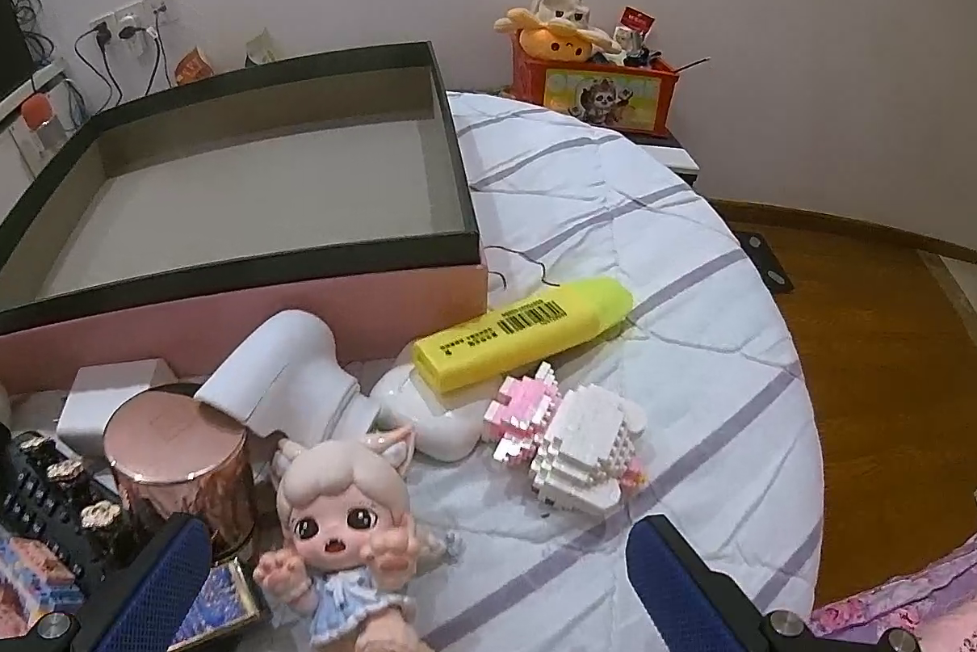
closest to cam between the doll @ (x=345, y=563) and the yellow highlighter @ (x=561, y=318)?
It looks like the doll is nearer.

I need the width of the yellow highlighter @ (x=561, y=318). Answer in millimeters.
That'd be about 24 millimeters.

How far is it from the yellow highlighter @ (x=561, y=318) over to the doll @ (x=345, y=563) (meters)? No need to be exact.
Just about 0.12 meters.

